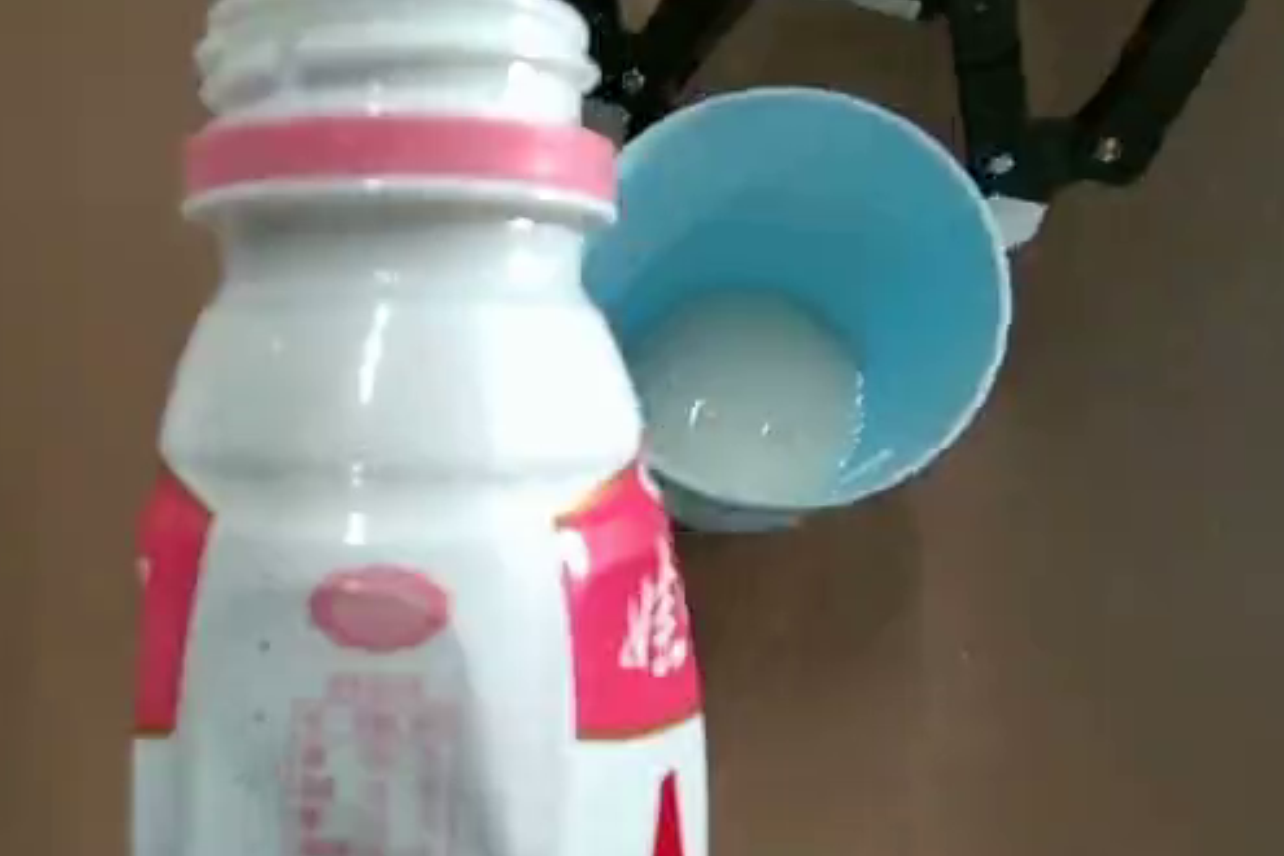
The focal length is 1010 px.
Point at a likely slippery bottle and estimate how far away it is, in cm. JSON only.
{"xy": [421, 797], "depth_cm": 8.4}
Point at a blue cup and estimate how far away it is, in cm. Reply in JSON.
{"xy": [805, 201], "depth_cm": 20.8}
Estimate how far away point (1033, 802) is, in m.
0.233
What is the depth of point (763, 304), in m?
0.246
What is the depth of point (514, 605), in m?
0.084
